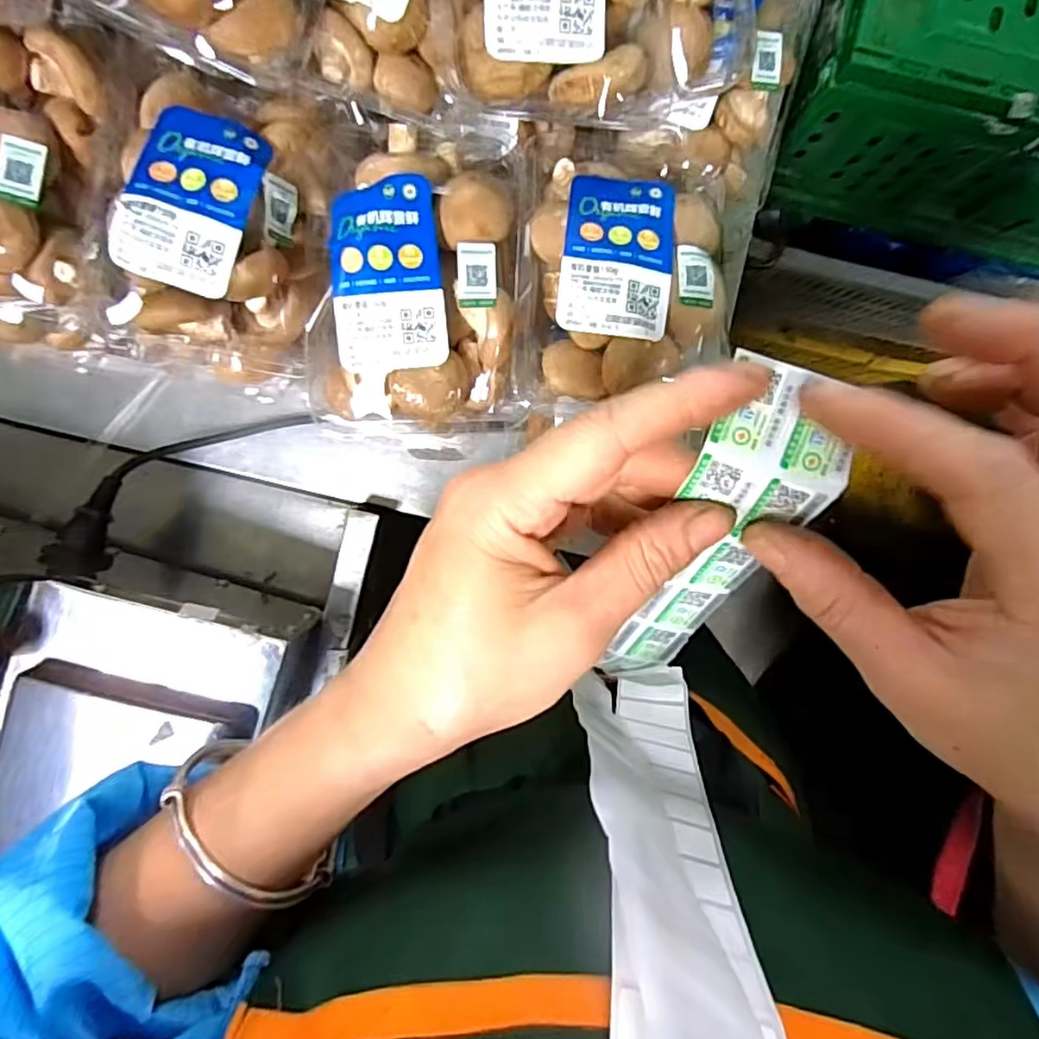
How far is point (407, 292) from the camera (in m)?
0.33
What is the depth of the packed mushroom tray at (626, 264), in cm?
35.7
